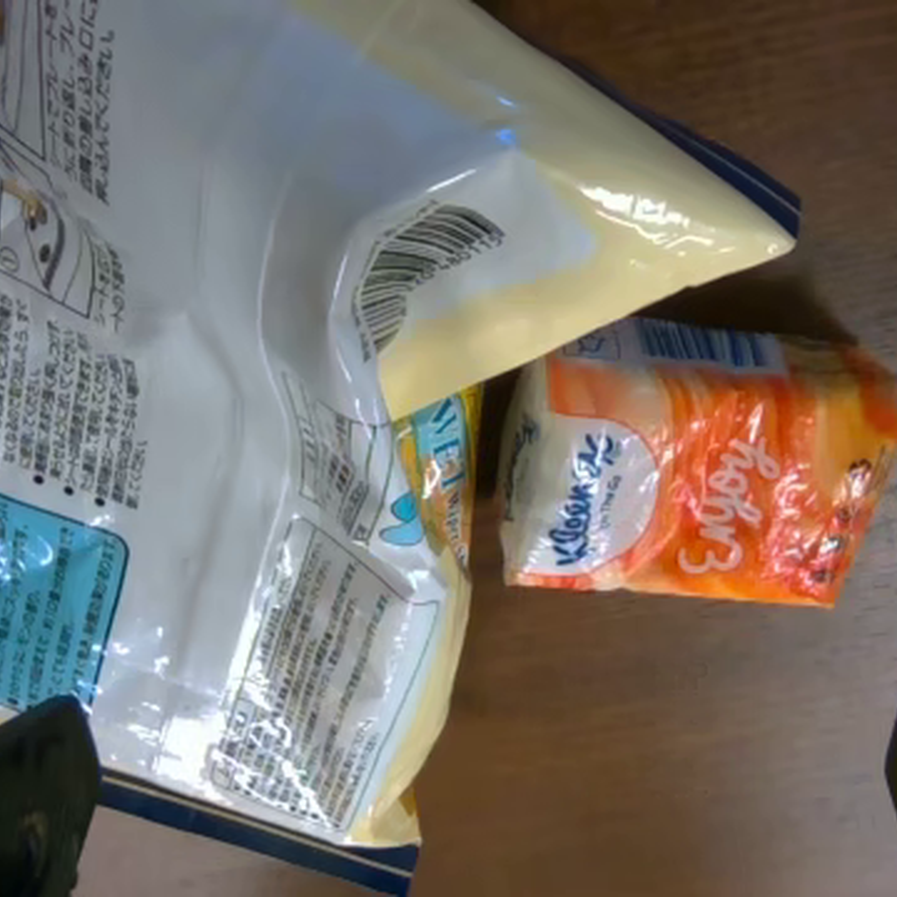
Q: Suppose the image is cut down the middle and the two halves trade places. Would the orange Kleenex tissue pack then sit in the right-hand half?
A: no
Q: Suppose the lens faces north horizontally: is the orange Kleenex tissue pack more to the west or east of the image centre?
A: east
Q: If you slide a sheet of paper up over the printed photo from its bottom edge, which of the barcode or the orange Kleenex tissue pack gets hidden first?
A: the orange Kleenex tissue pack
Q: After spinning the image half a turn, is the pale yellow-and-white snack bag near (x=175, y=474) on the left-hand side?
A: no
